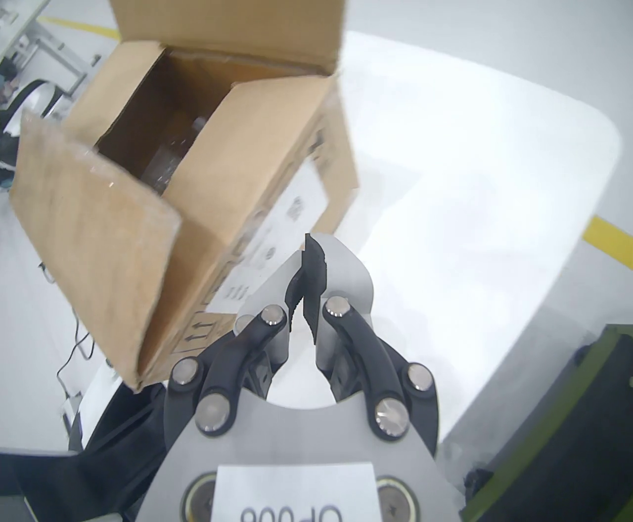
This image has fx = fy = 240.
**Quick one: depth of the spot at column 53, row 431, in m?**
1.165

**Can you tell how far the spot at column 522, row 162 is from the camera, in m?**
0.241

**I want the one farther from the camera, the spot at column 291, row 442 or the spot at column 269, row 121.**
spot at column 269, row 121

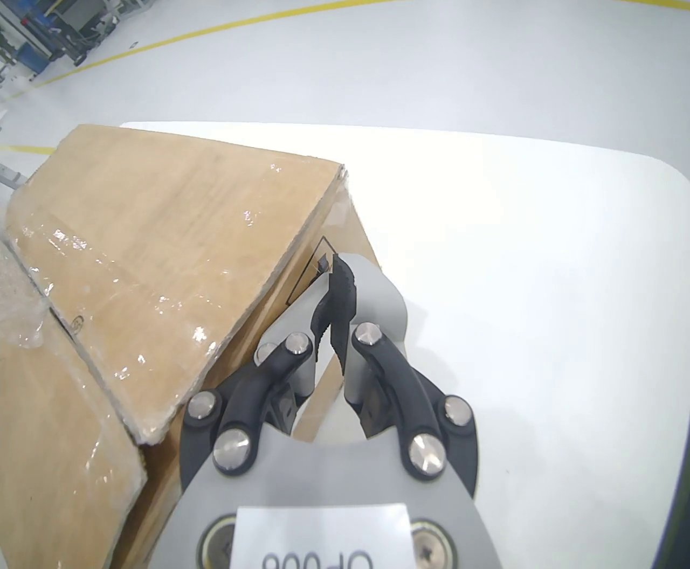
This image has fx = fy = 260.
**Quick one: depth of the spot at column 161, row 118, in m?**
1.755

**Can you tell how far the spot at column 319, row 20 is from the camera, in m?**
1.572

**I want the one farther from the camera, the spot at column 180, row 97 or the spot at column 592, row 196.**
spot at column 180, row 97

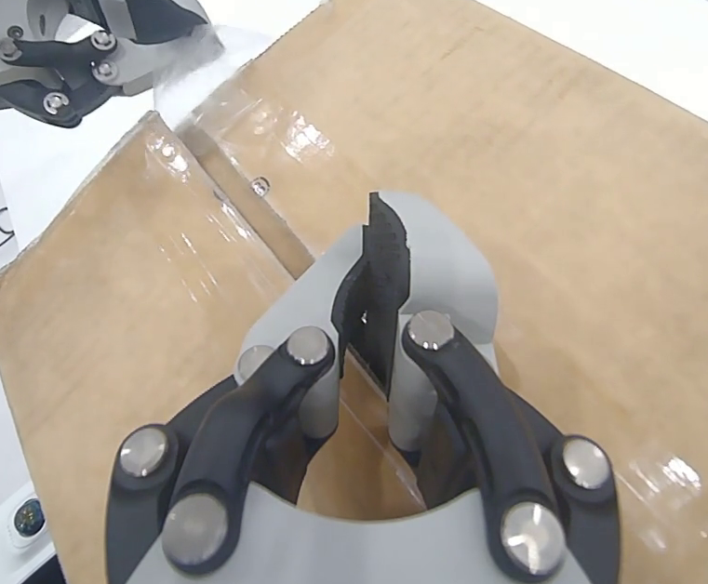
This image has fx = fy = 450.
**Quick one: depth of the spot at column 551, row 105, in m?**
0.143

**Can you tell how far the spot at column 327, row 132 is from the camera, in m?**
0.165

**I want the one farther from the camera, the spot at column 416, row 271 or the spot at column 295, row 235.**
spot at column 295, row 235

